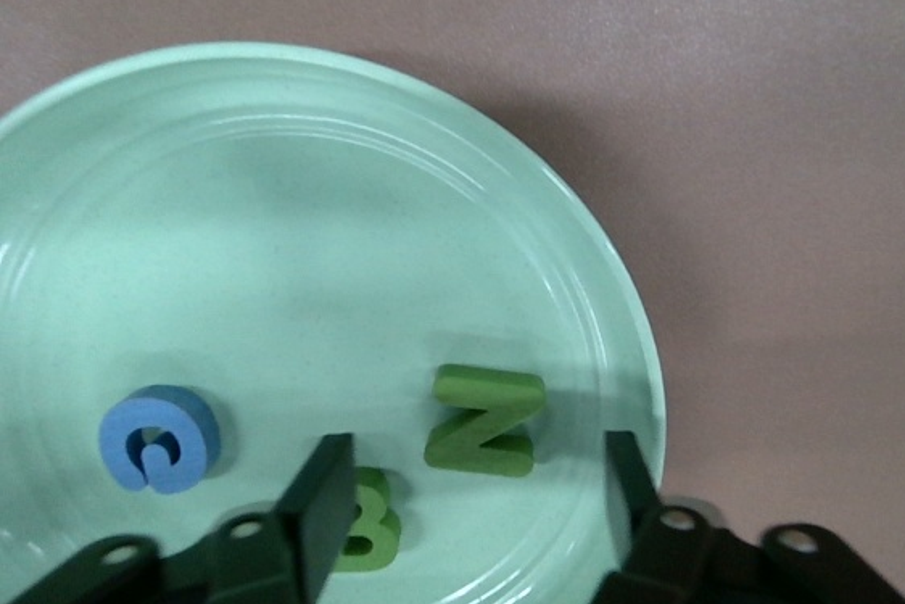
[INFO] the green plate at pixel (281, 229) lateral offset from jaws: 2in left.
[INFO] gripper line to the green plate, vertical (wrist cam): 2in up.
